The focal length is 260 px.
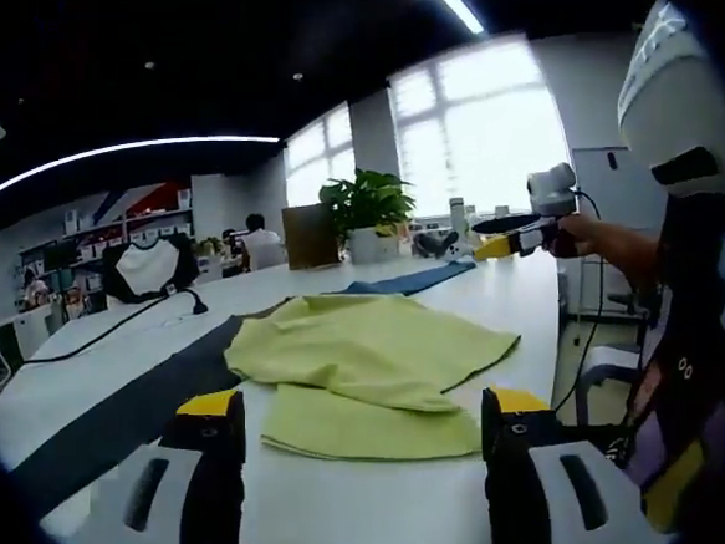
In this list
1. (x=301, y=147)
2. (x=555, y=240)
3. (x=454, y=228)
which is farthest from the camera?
(x=301, y=147)

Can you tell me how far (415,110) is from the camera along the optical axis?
7.839 feet

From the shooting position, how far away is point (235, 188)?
192.09 inches

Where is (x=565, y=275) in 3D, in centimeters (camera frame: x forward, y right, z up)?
(165.2, 163.8, -2.1)

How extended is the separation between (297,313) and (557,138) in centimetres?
239.8

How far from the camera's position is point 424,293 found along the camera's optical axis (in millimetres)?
463

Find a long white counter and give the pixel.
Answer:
(369,529)

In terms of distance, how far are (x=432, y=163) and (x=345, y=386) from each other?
2642mm

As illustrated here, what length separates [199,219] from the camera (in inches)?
168.46

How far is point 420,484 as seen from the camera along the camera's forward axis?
0.317ft

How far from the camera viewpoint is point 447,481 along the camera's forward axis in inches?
3.75

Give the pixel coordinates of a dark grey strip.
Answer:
(96, 423)

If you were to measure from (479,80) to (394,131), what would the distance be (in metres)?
1.112

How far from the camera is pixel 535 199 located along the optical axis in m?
0.316

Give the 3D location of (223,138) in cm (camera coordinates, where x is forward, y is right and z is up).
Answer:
(311.2, -206.2, 197.6)

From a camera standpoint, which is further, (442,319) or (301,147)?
(301,147)

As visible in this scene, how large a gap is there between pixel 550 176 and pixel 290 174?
444.7cm

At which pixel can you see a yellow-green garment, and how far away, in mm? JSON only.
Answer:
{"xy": [369, 355], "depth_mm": 226}

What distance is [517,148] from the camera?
1.813 m

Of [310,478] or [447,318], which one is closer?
[310,478]
